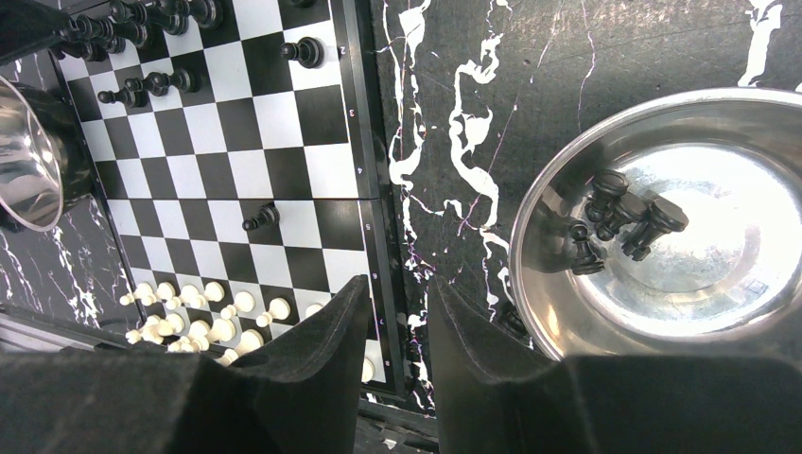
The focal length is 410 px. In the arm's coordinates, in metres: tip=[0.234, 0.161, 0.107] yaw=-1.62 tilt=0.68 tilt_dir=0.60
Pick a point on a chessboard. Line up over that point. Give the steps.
Chessboard: pixel (229, 147)
Where the gripper would land: (473, 216)
Error right in the picture ≈ -0.160 m
Error up in the picture ≈ 0.031 m
Picture right, in the arm's axes = (cos(yaw), sin(yaw)) = (cos(-1.62), sin(-1.62)) = (-0.049, -0.999)
Picture up, in the arm's axes = (-sin(yaw), cos(yaw)) = (0.999, -0.049)
Move = error right · picture right + error up · picture up = -0.160 · (-0.049, -0.999) + 0.031 · (0.999, -0.049) = (0.039, 0.158) m
Goal = tip + move = (0.234, 0.161) + (0.039, 0.158) = (0.273, 0.319) m
Length of the move = √(0.039² + 0.158²) = 0.163 m
Already lined up (within 0.02 m)? 0.163 ≥ 0.02, so no
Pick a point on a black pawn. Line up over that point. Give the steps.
Black pawn: pixel (585, 265)
Where the gripper would land: (473, 216)
Error right in the picture ≈ 0.062 m
Error up in the picture ≈ -0.013 m
Picture right, in the arm's axes = (cos(yaw), sin(yaw)) = (cos(-1.62), sin(-1.62)) = (-0.049, -0.999)
Picture up, in the arm's axes = (-sin(yaw), cos(yaw)) = (0.999, -0.049)
Move = error right · picture right + error up · picture up = 0.062 · (-0.049, -0.999) + (-0.013) · (0.999, -0.049) = (-0.016, -0.061) m
Goal = tip + move = (0.234, 0.161) + (-0.016, -0.061) = (0.218, 0.100) m
Length of the move = √((-0.016)² + (-0.061)²) = 0.063 m
Already lined up (within 0.02 m)? 0.063 ≥ 0.02, so no
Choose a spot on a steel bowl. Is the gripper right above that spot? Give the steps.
Steel bowl: pixel (45, 180)
Where the gripper would land: (473, 216)
Error right in the picture ≈ -0.425 m
Error up in the picture ≈ -0.017 m, ignoring height (the point only appears above the landing spot because of the viewpoint)
Picture right, in the arm's axes = (cos(yaw), sin(yaw)) = (cos(-1.62), sin(-1.62)) = (-0.049, -0.999)
Picture up, in the arm's axes = (-sin(yaw), cos(yaw)) = (0.999, -0.049)
Move = error right · picture right + error up · picture up = -0.425 · (-0.049, -0.999) + (-0.017) · (0.999, -0.049) = (0.004, 0.425) m
Goal = tip + move = (0.234, 0.161) + (0.004, 0.425) = (0.238, 0.586) m
Length of the move = √(0.004² + 0.425²) = 0.425 m
Lined up (within 0.02 m)? 0.425 ≥ 0.02, so no
